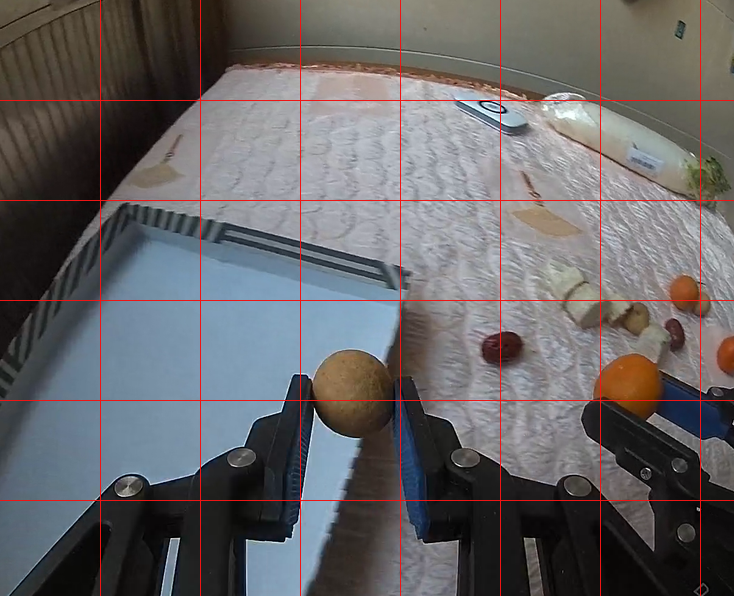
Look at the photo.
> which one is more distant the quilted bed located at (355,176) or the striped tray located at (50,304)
the quilted bed
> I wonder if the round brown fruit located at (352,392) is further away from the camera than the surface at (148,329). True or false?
false
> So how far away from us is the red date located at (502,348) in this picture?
0.219 m
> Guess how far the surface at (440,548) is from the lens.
0.158 m
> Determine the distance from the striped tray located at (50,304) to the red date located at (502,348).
0.293 m
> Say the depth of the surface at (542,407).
0.211 m
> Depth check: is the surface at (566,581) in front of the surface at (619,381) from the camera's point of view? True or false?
true
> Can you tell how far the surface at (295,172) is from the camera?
0.333 m
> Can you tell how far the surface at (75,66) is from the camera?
0.295 m
